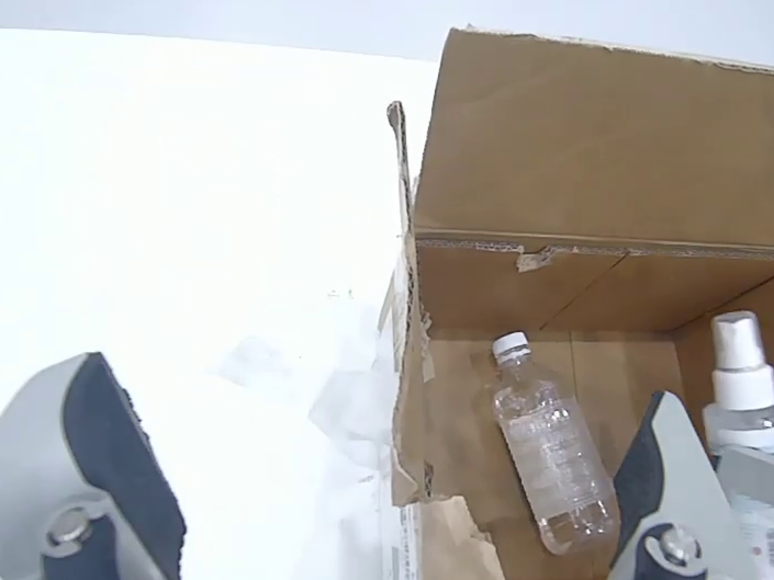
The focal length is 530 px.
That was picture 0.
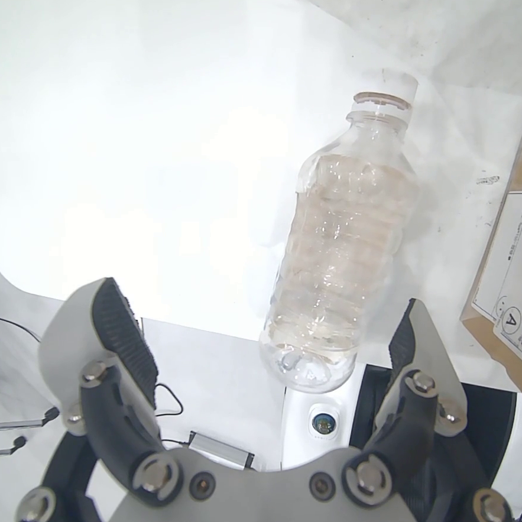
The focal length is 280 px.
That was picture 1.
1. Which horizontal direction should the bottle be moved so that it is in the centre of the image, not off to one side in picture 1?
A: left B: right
A
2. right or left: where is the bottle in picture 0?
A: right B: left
A
